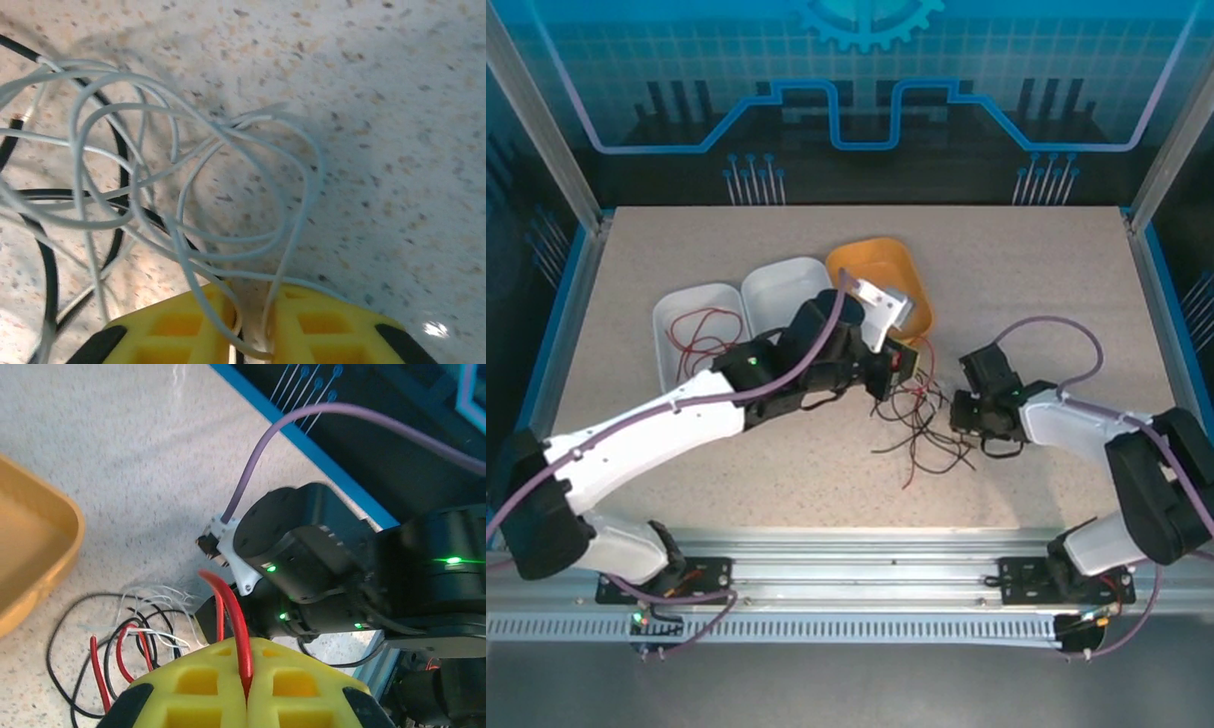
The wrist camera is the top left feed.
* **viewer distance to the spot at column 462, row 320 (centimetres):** 8
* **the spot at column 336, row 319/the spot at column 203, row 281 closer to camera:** spot at column 336, row 319
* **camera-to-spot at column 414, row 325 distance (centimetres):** 8
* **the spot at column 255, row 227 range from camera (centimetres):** 9
